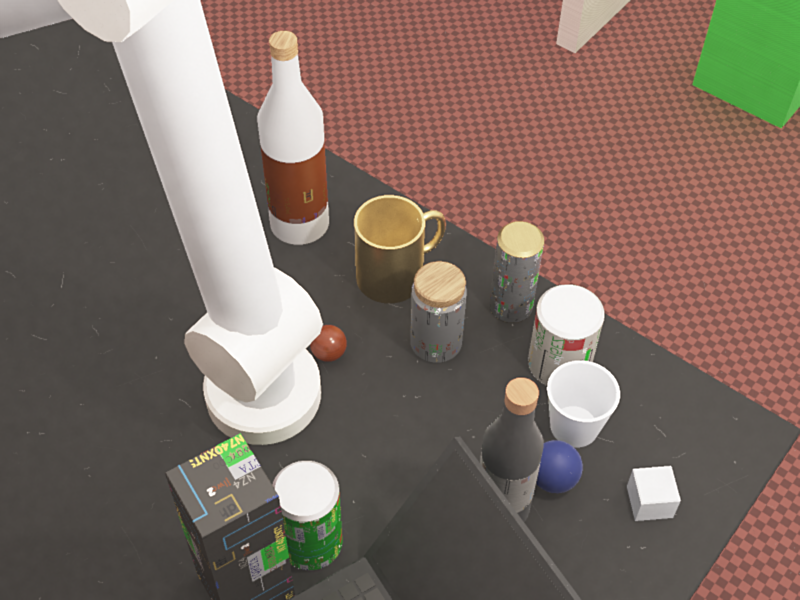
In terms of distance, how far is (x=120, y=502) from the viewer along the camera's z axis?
4.073ft

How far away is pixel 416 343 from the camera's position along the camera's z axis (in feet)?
4.386

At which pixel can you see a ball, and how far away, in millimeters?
(329, 343), 1323 millimeters

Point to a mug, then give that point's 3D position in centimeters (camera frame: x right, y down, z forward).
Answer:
(391,229), at (-1.1, -8.7, 141.7)

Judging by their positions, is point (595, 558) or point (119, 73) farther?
point (119, 73)

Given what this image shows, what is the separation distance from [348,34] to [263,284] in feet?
6.893

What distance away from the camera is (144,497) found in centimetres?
124.5

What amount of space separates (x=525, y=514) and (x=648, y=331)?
1.386 meters

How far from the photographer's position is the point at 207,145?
98.7cm

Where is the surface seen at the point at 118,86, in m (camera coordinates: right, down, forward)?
(-0.401, -0.304, 1.633)

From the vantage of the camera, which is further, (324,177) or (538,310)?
(324,177)

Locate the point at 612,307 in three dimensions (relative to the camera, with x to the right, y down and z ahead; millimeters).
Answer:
(475, 17, 2567)

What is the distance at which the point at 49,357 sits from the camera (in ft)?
4.442

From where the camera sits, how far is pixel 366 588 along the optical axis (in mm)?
1172

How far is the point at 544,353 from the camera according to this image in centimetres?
129.0

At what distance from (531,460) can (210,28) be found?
7.512 ft

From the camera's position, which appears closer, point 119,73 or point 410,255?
point 410,255

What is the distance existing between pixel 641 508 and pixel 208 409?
487mm

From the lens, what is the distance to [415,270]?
4.519ft
